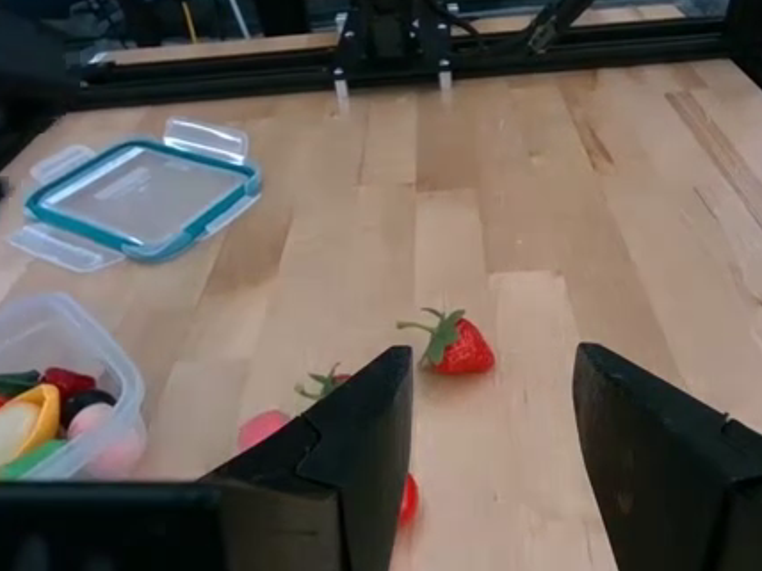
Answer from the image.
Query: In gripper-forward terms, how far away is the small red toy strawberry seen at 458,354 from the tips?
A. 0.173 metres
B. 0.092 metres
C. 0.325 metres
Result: A.
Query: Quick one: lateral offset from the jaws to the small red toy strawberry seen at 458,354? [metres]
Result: 0.002 metres to the left.
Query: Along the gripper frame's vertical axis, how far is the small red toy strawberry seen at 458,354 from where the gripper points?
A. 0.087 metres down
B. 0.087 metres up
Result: A.
